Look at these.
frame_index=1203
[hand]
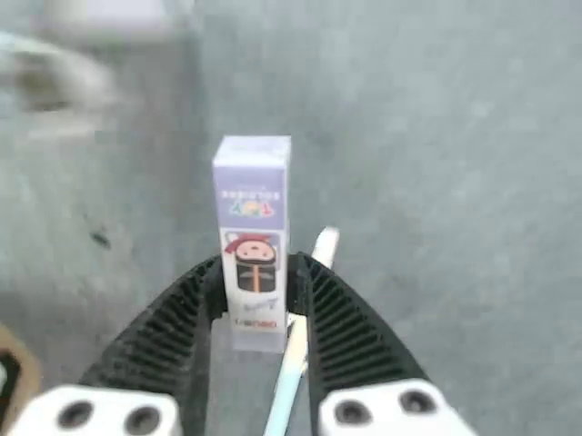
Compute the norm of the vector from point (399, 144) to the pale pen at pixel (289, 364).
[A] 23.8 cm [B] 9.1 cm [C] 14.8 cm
[C]

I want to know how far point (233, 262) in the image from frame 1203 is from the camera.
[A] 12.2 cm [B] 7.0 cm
[A]

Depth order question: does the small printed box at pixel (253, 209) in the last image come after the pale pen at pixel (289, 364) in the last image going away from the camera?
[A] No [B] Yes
[A]

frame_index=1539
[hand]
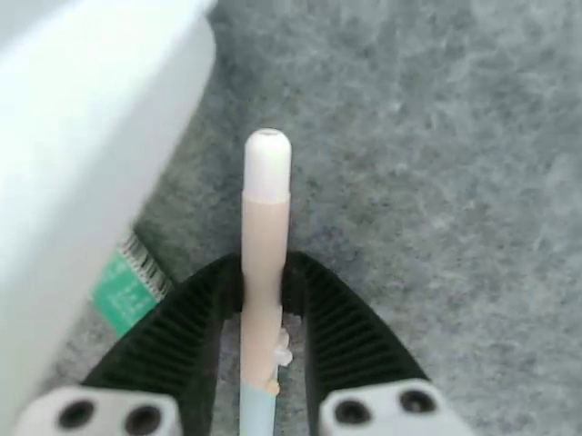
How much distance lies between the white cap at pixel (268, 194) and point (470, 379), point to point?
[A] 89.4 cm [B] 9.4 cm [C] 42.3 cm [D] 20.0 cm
[B]

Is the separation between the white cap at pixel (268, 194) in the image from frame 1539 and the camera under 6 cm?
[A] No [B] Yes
[A]

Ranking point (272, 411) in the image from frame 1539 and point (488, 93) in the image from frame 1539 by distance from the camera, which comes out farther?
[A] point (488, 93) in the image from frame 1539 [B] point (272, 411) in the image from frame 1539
[B]

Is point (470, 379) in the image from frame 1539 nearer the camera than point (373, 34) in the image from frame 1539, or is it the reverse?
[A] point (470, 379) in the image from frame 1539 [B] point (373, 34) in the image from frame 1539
[B]

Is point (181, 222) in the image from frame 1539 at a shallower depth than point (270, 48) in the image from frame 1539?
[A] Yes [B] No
[B]

